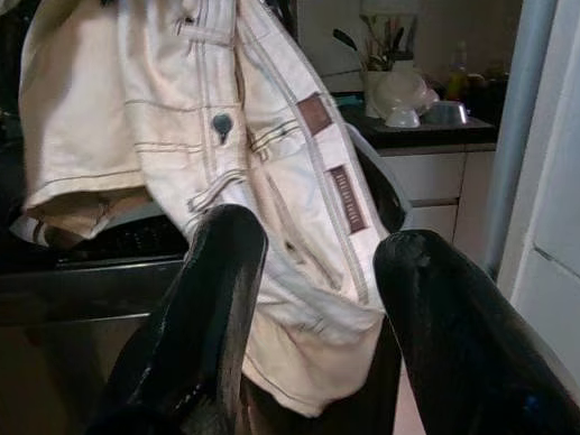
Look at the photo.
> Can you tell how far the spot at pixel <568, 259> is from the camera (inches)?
12.9 in
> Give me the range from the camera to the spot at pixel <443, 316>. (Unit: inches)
2.8 in
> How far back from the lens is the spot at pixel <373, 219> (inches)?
13.8 in
